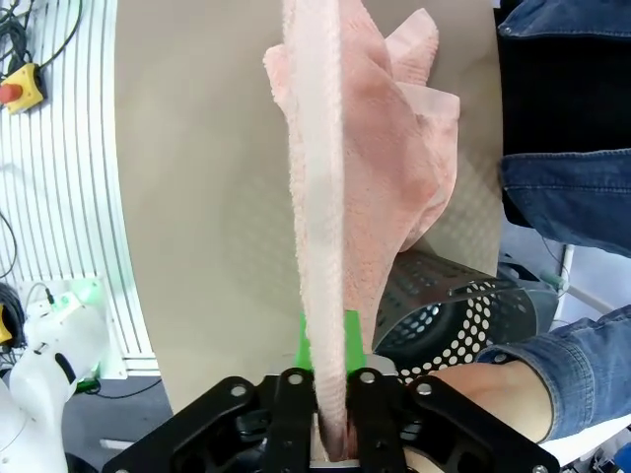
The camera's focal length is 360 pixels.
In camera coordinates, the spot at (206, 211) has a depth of 49 cm.
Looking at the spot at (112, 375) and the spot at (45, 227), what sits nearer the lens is the spot at (45, 227).
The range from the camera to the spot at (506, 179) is 50 cm.
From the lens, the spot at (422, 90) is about 48 cm away.
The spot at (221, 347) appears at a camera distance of 54 cm.
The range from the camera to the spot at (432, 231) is 54 cm.
